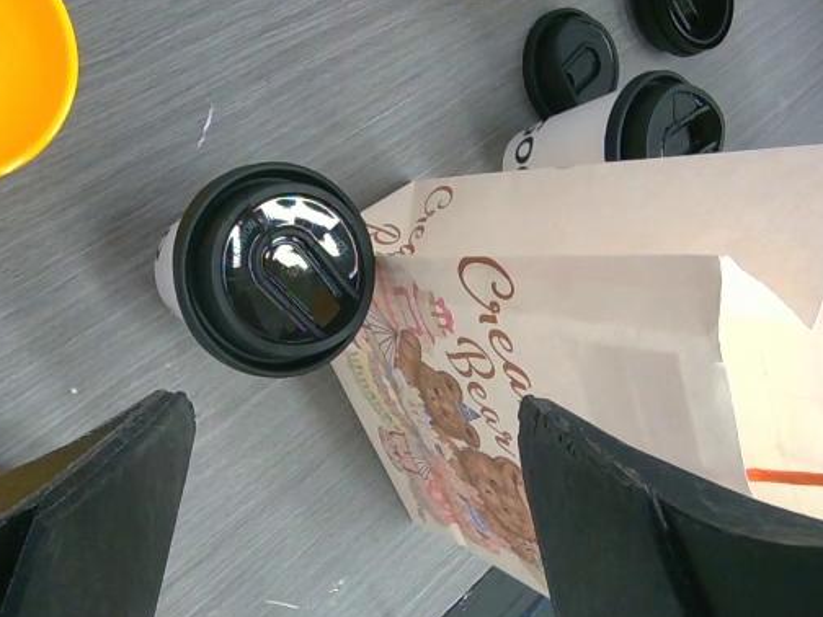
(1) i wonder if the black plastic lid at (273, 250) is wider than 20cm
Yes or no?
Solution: No.
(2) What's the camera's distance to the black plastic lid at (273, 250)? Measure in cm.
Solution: Approximately 25.3cm.
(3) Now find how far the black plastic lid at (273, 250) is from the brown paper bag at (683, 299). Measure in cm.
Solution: Approximately 14.9cm.
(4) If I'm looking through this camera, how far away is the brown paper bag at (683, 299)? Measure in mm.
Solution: Approximately 167mm.
